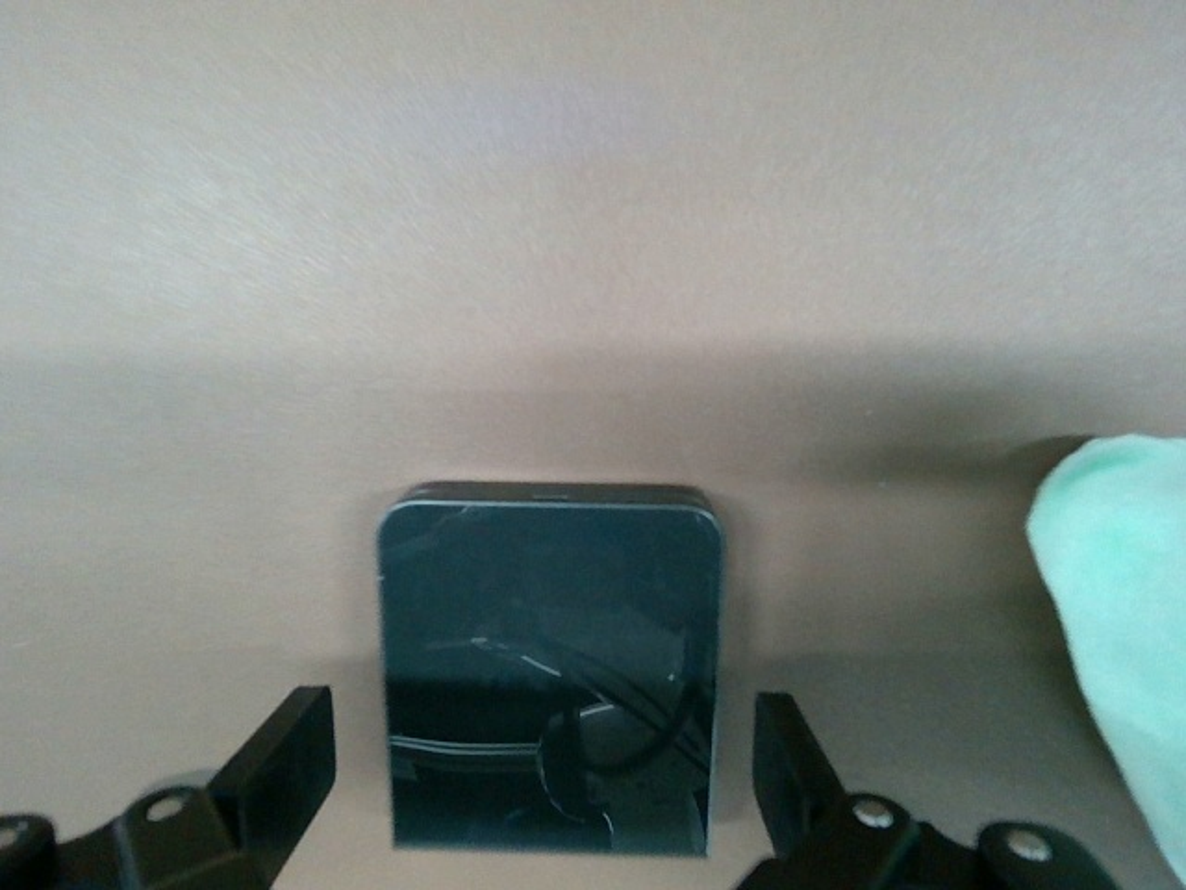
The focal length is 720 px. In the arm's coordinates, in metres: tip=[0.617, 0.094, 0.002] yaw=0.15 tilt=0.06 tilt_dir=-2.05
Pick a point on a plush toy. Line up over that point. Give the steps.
Plush toy: at (1120, 594)
Spot straight below the gripper: (550, 709)
Gap right in the image: about 0.106 m
Gap up in the image: about 0.038 m
Image right, in the arm's axes = (cos(yaw), sin(yaw)) = (cos(0.15), sin(0.15)) = (0.989, 0.149)
Image up, in the arm's axes = (-sin(yaw), cos(yaw)) = (-0.149, 0.989)
Move = gap right * image right + gap up * image up = 0.106 * (0.989, 0.149) + 0.038 * (-0.149, 0.989) = (0.099, 0.053) m
Target = tip + move = (0.617, 0.094) + (0.099, 0.053) = (0.716, 0.147) m
Distance to move = sqrt(0.099^2 + 0.053^2) = 0.112 m
Lined up before the move (within 0.02 m)? 0.112 >= 0.02, so no
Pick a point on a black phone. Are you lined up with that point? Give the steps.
Black phone: at (549, 670)
Spot straight below the gripper: (550, 709)
Gap right in the image: about 0.001 m
Gap up in the image: about 0.015 m
Image right, in the arm's axes = (cos(yaw), sin(yaw)) = (cos(0.15), sin(0.15)) = (0.989, 0.149)
Image up, in the arm's axes = (-sin(yaw), cos(yaw)) = (-0.149, 0.989)
Move = gap right * image right + gap up * image up = 0.001 * (0.989, 0.149) + 0.015 * (-0.149, 0.989) = (-0.001, 0.015) m
Target = tip + move = (0.617, 0.094) + (-0.001, 0.015) = (0.616, 0.109) m
Distance to move = sqrt((-0.001)^2 + 0.015^2) = 0.015 m
Lined up (within 0.02 m)? 0.015 < 0.02, so yes
